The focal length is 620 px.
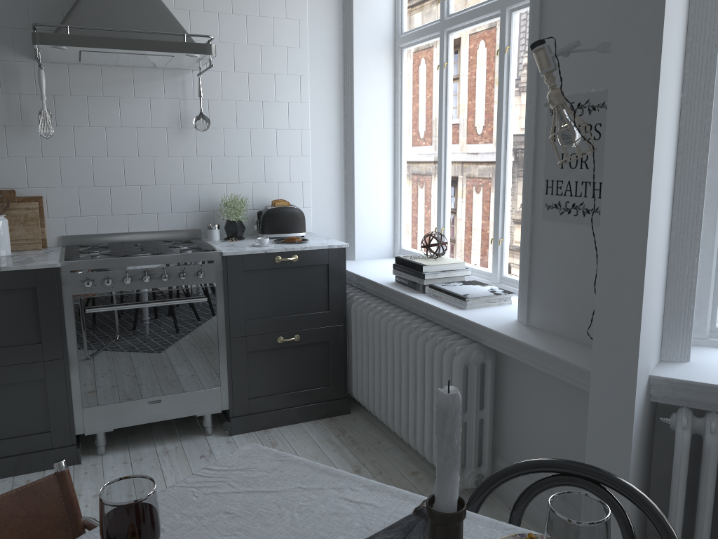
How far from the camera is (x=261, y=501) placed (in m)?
1.25

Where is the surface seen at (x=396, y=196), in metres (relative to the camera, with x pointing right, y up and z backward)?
(0.25, 0.49, -4.23)

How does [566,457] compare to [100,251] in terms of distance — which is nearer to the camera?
[566,457]

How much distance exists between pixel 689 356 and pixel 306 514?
59.6 inches

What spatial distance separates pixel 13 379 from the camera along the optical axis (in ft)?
9.75

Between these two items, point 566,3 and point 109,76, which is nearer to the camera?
point 566,3

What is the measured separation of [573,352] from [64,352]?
7.76ft

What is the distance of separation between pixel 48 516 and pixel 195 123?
2.66 m

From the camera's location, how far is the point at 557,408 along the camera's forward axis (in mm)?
2444

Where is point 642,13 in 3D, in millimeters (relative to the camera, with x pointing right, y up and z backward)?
(760, 685, -1667)

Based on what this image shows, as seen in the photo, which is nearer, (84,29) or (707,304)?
(707,304)

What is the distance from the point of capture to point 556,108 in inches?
77.7

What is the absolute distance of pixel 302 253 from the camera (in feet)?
11.4

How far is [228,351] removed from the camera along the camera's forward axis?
133 inches

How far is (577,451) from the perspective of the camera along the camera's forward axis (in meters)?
2.36

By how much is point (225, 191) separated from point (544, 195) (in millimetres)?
2125

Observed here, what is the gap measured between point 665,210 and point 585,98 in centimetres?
51

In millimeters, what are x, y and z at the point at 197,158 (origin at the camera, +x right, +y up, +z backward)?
(-976, 667, -3756)

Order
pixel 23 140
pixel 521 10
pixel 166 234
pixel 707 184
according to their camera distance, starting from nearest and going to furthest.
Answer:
1. pixel 707 184
2. pixel 521 10
3. pixel 23 140
4. pixel 166 234

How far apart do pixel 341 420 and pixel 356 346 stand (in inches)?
17.4

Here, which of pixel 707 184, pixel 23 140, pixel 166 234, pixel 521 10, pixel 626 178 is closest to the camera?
pixel 626 178

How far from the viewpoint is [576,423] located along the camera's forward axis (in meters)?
2.35

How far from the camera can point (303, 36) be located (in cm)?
391
